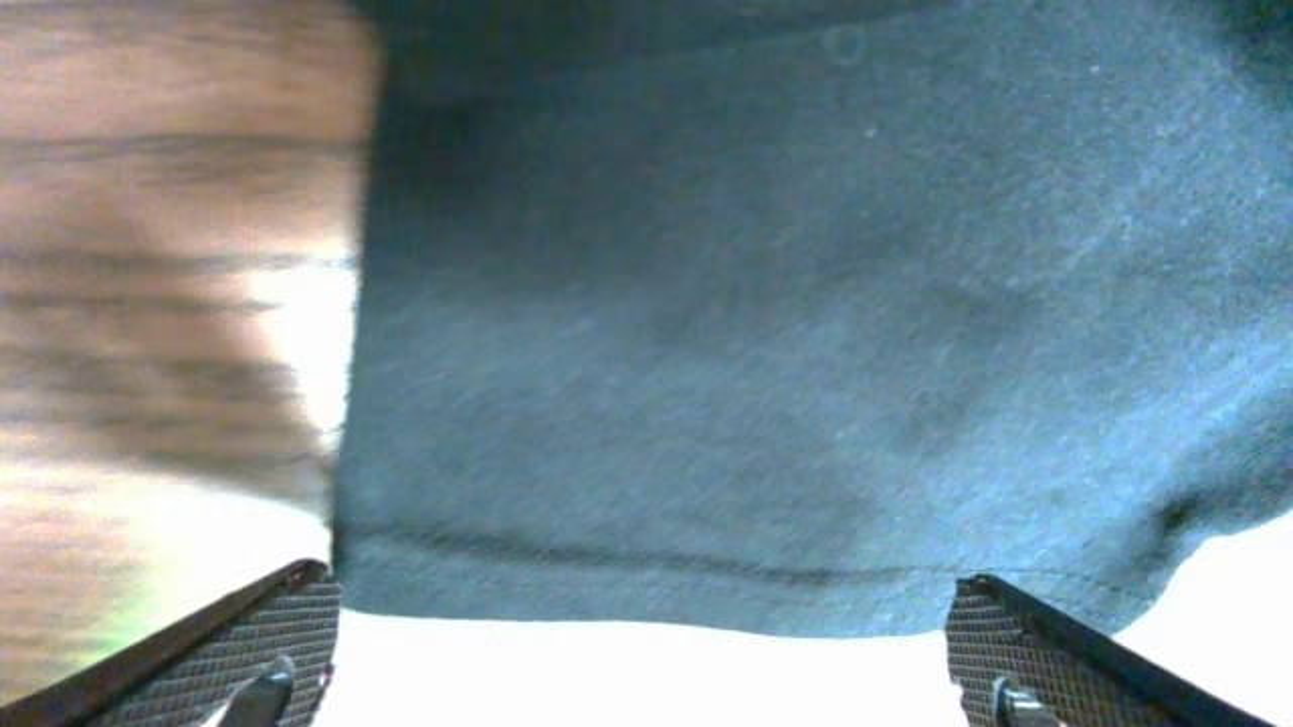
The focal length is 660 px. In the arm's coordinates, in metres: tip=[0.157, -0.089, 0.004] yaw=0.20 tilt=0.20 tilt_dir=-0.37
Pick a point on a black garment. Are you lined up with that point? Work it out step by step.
Black garment: at (823, 344)
Spot straight below the gripper: (626, 511)
Offset right in the picture ≈ 0.030 m
Offset up in the picture ≈ 0.031 m
Picture right, in the arm's axes = (cos(yaw), sin(yaw)) = (cos(0.20), sin(0.20)) = (0.980, 0.199)
Picture up, in the arm's axes = (-sin(yaw), cos(yaw)) = (-0.199, 0.980)
Move = offset right × picture right + offset up × picture up = 0.030 × (0.980, 0.199) + 0.031 × (-0.199, 0.980) = (0.023, 0.036) m
Target = tip + move = (0.157, -0.089) + (0.023, 0.036) = (0.180, -0.053) m
Length of the move = √(0.023² + 0.036²) = 0.043 m
Lined up (within 0.02 m)? 0.043 ≥ 0.02, so no
